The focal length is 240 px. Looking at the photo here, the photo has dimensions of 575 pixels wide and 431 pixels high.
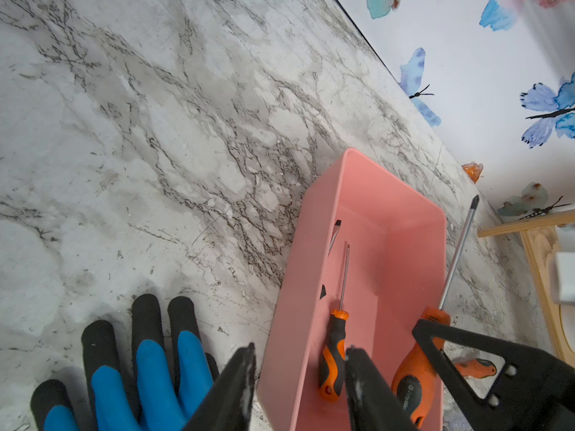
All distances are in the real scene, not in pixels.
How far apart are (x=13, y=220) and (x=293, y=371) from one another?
0.218m

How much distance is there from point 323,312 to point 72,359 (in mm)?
211

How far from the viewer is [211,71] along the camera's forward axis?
0.891ft

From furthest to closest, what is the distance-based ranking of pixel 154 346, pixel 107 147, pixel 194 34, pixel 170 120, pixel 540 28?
pixel 540 28
pixel 194 34
pixel 170 120
pixel 107 147
pixel 154 346

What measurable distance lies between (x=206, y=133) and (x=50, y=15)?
0.142 m

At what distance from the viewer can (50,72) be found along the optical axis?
20.6cm

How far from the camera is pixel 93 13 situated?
230 mm

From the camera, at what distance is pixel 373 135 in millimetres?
377

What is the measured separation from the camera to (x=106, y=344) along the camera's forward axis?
0.556ft

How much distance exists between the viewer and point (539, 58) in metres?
0.350

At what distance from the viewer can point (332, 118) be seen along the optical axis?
0.343 metres

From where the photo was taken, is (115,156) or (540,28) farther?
(540,28)

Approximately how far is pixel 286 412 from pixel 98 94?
0.916 ft

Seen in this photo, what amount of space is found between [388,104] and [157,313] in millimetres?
428

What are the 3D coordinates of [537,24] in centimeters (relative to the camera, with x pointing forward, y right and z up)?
(32.9, 34.9, 25.0)

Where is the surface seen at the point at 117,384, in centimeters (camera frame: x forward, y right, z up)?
(15.9, -10.8, -10.1)

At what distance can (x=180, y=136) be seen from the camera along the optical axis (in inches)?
9.50

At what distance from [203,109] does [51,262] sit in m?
0.173

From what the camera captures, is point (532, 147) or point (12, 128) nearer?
point (12, 128)

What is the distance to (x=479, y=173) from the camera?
0.499m

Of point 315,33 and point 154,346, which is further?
point 315,33

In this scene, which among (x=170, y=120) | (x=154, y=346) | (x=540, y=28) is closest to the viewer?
(x=154, y=346)

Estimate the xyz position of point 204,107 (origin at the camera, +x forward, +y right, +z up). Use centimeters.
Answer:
(25.8, -8.5, 10.4)
